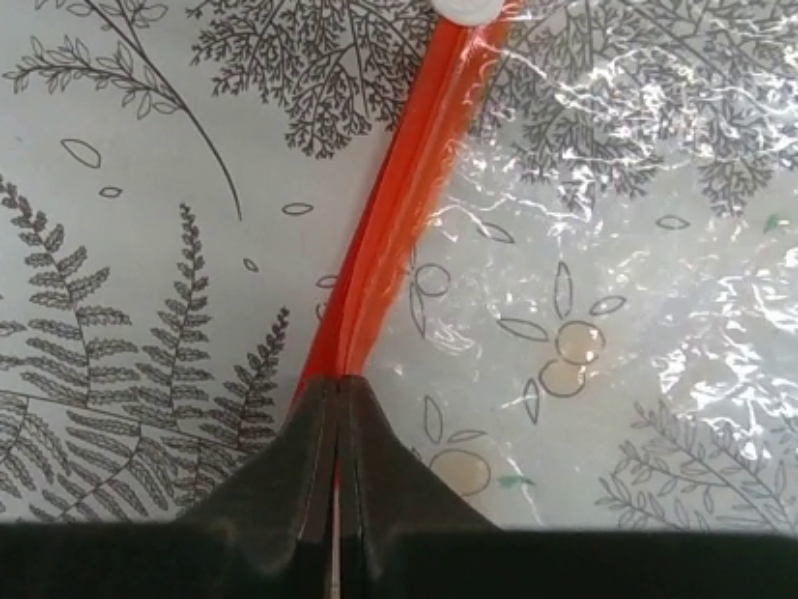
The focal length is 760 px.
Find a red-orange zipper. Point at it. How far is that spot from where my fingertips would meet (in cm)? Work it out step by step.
Where the fingertips would meet: pixel (339, 396), depth ≈ 14.9 cm
Red-orange zipper: pixel (451, 82), depth ≈ 13.9 cm
Forward = object depth - fingertip depth = 13.9 - 14.9 = -1.0 cm
Right of the fingertips ≈ 2.0 cm
Down from the fingertips ≈ -5.9 cm
Distance = √(forward² + right² + down²) = √((-1.0)² + 2.0² + (-5.9)²) = 6.3 cm
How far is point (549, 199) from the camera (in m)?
0.14
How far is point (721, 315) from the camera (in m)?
0.15
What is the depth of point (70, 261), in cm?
15.4
